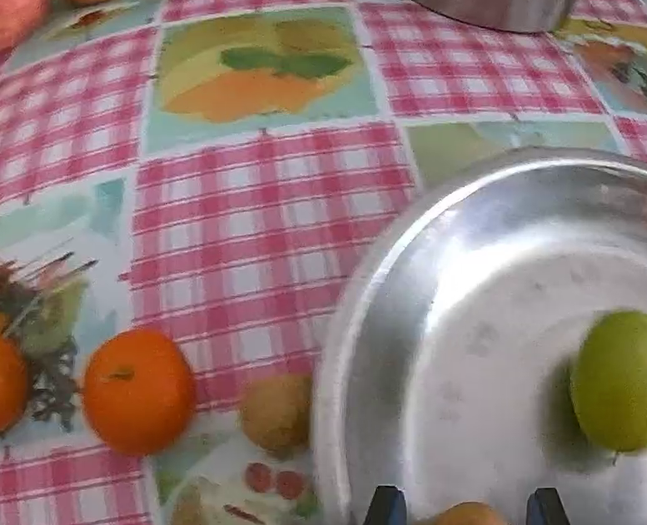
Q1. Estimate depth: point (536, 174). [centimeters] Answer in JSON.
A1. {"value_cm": 18.2}

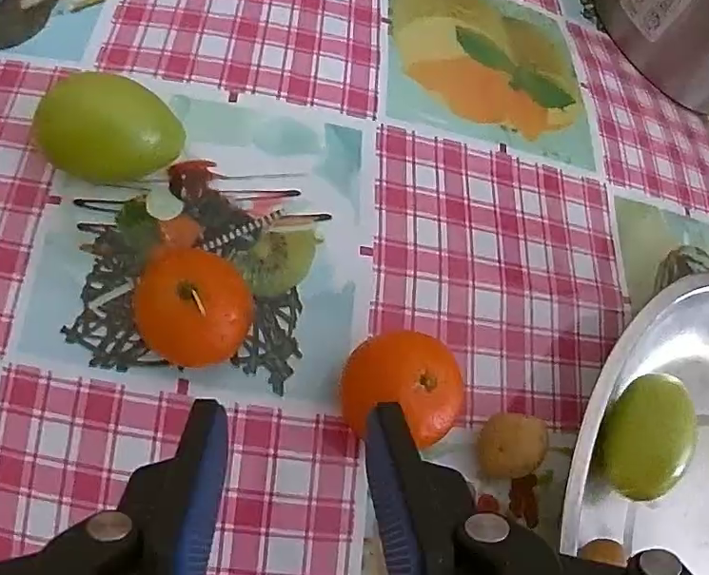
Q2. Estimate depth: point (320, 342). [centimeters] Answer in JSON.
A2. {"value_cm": 20.1}

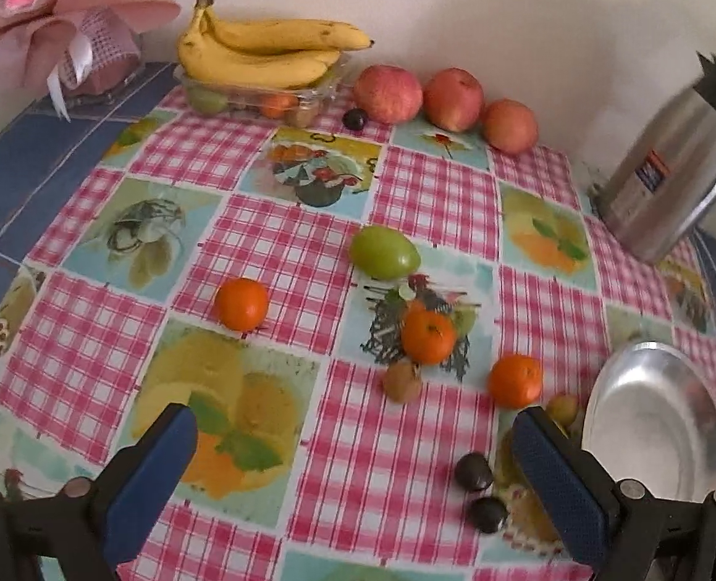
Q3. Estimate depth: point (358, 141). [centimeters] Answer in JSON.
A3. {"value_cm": 38.3}

